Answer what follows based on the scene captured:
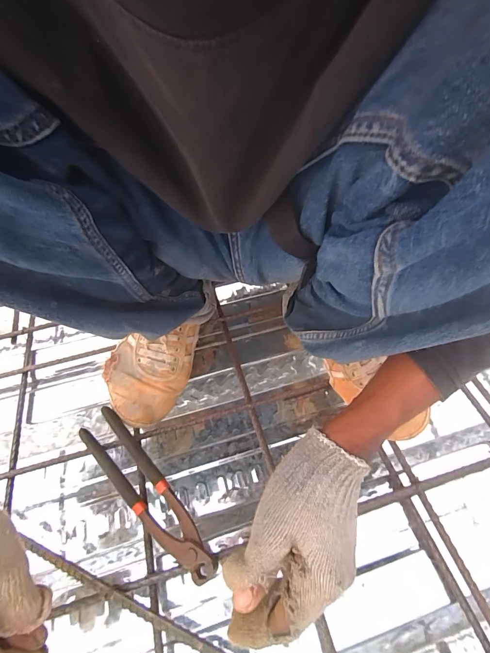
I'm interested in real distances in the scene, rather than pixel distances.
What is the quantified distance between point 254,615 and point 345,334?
234mm

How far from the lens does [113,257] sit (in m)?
0.244

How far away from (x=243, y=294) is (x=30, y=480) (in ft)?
1.453

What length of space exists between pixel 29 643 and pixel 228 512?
231 millimetres

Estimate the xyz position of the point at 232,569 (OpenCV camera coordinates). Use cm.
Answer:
(-0.9, 17.8, 25.0)

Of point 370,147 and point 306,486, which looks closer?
point 370,147

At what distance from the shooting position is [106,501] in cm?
45.0

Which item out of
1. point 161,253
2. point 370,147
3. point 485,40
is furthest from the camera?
point 161,253

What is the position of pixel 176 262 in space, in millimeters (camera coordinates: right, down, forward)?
(-70, -65, 350)

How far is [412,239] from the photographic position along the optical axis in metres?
0.124

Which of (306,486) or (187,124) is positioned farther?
(306,486)

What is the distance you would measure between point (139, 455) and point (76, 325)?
0.188 meters

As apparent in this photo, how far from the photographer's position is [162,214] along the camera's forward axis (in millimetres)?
282

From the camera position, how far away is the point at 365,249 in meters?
0.156

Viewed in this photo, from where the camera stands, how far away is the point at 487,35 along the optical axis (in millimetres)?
88

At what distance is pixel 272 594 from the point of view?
254 millimetres

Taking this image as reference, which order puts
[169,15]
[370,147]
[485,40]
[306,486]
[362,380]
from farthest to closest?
[362,380], [306,486], [370,147], [169,15], [485,40]

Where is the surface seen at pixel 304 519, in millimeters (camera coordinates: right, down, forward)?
(42, 137, 242)

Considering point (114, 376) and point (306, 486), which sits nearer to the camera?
point (306, 486)

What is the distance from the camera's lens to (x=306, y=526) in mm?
240

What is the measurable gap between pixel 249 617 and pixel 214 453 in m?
0.234

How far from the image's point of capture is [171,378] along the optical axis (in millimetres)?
442

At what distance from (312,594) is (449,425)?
1.387 feet
